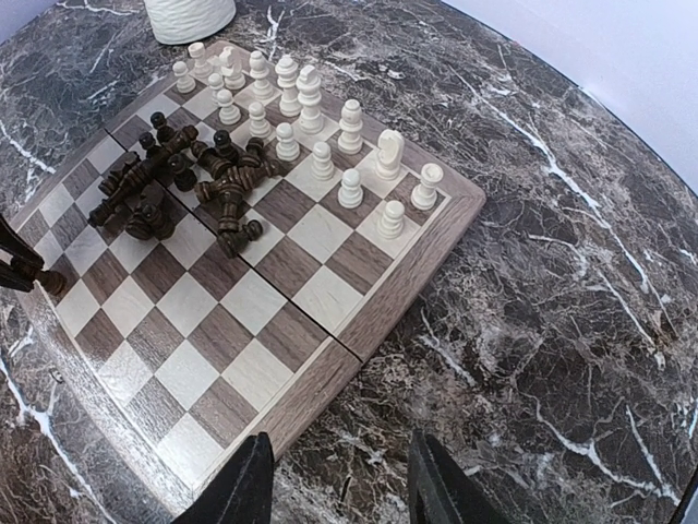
Let me know the depth of pixel (374, 164). ~9.9 inches
Estimate the real-world distance between pixel (322, 108) and pixel (374, 164). ~2.6 inches
Need depth of pixel (148, 115) from the camera. ~10.7 inches
Which object has the greater depth, pixel (432, 159) or pixel (304, 464)? pixel (432, 159)
Quick one: pixel (322, 108) or pixel (324, 503), which is farther out from the camera? pixel (322, 108)
What is the distance between pixel (304, 464) and pixel (148, 115), measured point to point? ~11.4 inches
What's the depth of pixel (177, 114) in this frame? ~10.6 inches
